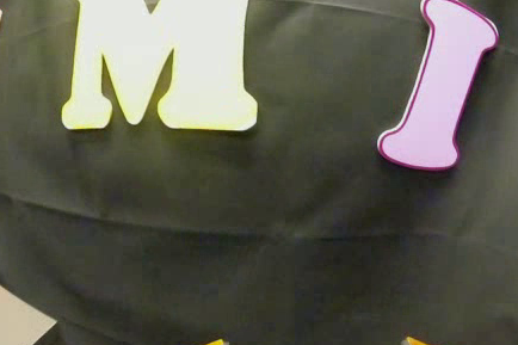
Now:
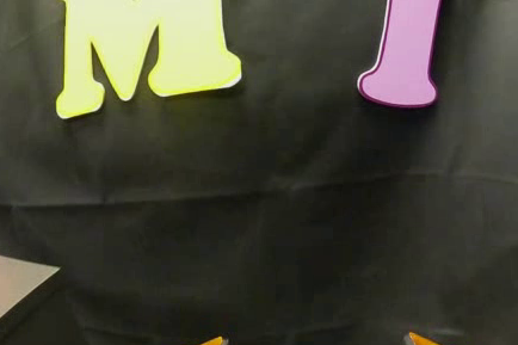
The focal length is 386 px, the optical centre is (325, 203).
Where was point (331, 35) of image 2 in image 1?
[358, 85]
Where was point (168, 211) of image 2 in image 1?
[167, 241]
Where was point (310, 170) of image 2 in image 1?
[314, 221]
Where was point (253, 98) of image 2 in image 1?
[267, 142]
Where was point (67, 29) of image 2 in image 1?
[79, 33]
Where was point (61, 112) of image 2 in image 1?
[66, 122]
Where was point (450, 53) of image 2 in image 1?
[480, 115]
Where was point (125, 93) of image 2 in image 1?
[133, 117]
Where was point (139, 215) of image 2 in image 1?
[137, 239]
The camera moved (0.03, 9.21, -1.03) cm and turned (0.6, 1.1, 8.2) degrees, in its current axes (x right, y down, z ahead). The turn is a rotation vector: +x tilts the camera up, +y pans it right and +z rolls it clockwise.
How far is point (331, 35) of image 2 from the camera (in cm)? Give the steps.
Match in image 1: (358, 85)
Lens distortion: too large to triangulate
Depth: about 49.5 cm
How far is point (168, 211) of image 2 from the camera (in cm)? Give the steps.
Match in image 1: (167, 241)
Lens distortion: too large to triangulate
Depth: about 55.8 cm
